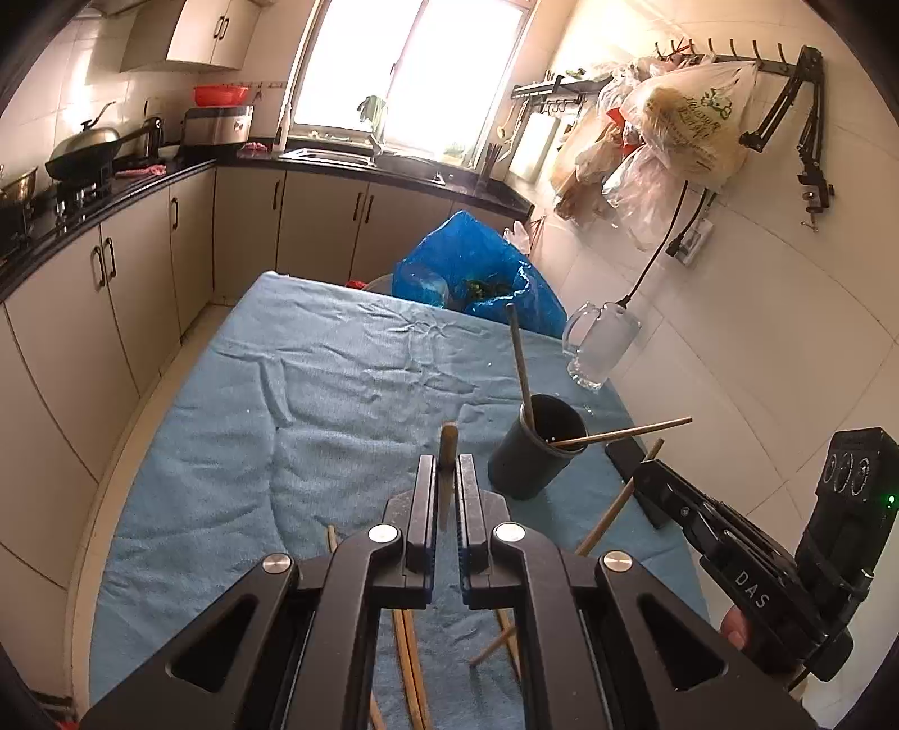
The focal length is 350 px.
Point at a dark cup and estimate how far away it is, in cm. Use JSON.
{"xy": [522, 465], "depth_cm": 34.6}
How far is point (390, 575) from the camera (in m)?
0.07
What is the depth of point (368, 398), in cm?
42.5
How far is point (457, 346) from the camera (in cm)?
57.2
